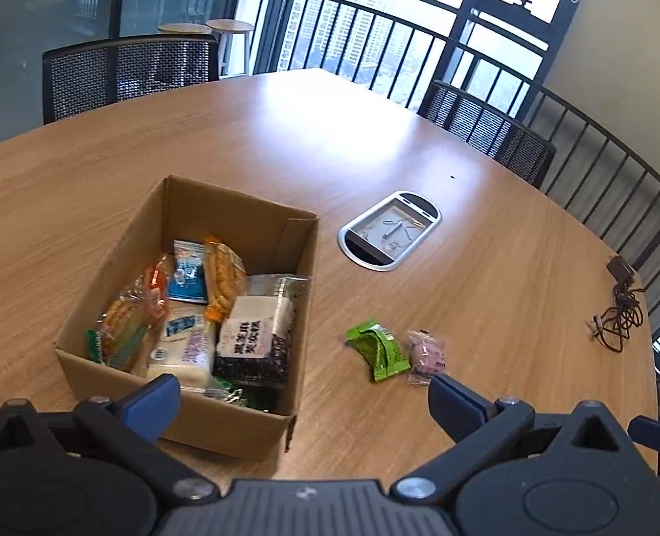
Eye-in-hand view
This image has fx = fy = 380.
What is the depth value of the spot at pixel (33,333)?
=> Roughly 27.6cm.
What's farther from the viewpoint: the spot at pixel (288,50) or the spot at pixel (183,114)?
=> The spot at pixel (288,50).
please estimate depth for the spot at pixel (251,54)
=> Roughly 229.5cm.
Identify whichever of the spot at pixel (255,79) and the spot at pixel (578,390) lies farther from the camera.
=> The spot at pixel (255,79).
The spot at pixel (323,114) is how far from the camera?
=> Roughly 83.1cm.
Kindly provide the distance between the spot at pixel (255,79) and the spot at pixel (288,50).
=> Roughly 150.2cm.
